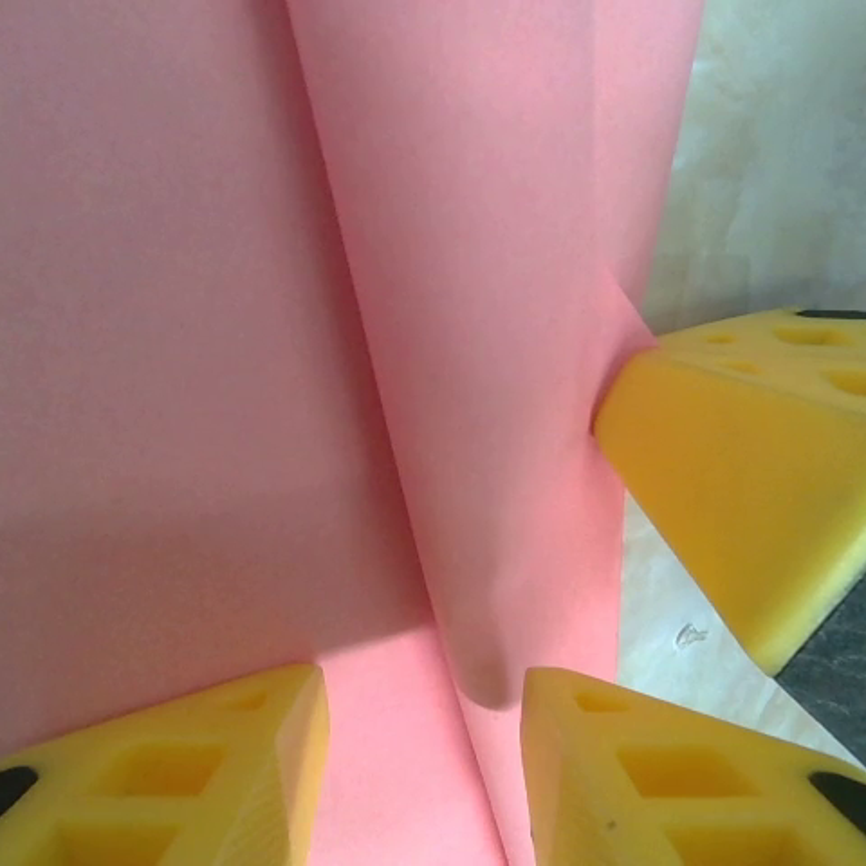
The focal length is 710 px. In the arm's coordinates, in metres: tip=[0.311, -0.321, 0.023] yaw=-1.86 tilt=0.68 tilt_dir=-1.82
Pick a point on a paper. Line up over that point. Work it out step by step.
Paper: pixel (242, 320)
Where the gripper would land: (391, 671)
Offset right in the image: about -0.015 m
Offset up in the image: about 0.052 m
Image right, in the arm's axes = (cos(yaw), sin(yaw)) = (cos(-1.86), sin(-1.86)) = (-0.285, -0.958)
Image up, in the arm's axes = (-sin(yaw), cos(yaw)) = (0.958, -0.285)
Move = offset right * image right + offset up * image up = -0.015 * (-0.285, -0.958) + 0.052 * (0.958, -0.285) = (0.054, 0.000) m
Target = tip + move = (0.311, -0.321) + (0.054, 0.000) = (0.365, -0.321) m
Length of the move = sqrt(0.054^2 + 0.000^2) = 0.054 m
Lined up to begin with (within 0.02 m)? 0.054 >= 0.02, so no
